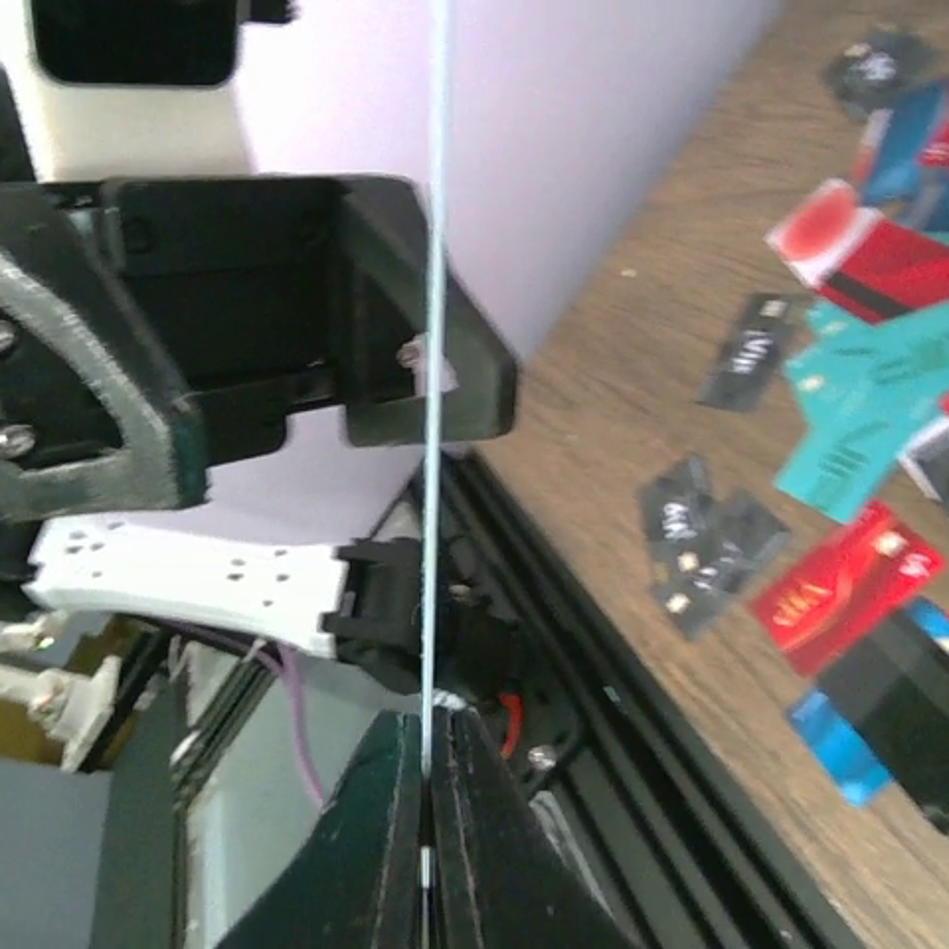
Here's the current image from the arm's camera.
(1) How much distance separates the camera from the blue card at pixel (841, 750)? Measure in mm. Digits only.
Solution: 350
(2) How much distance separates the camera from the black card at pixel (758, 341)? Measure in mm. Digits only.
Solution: 499
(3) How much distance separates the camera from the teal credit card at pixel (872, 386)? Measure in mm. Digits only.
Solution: 415
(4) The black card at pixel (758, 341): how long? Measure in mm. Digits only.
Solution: 82
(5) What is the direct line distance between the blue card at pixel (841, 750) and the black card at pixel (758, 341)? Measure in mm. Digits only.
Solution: 261
